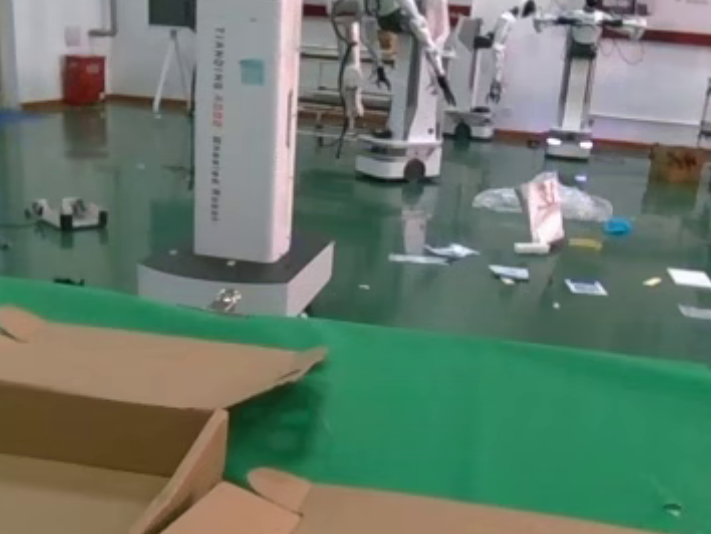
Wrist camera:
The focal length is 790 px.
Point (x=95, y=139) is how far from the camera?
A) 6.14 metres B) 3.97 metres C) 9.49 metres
A
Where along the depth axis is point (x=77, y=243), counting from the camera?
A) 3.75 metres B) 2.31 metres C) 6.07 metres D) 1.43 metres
A
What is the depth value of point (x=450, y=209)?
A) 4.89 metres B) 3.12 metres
A
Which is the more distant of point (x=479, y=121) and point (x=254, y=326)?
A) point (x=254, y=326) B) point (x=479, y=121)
B
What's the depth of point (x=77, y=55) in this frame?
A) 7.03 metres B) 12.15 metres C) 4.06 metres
A
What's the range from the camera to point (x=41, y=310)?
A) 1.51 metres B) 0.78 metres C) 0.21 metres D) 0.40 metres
B
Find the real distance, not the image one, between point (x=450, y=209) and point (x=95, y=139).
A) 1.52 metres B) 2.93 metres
B
